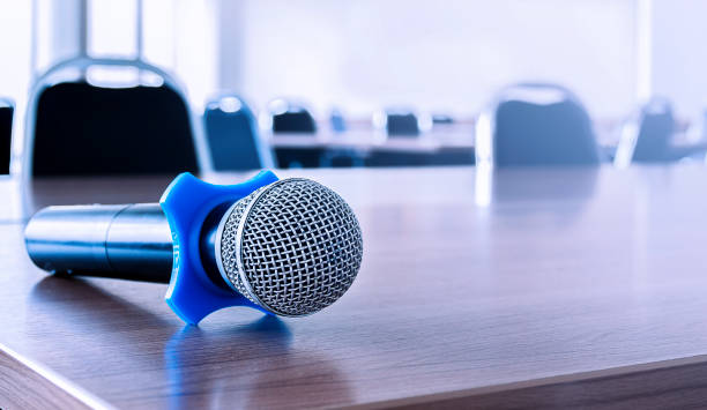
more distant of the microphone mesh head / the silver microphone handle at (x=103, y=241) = silver microphone handle
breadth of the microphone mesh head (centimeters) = 5
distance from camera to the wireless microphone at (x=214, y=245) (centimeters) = 50
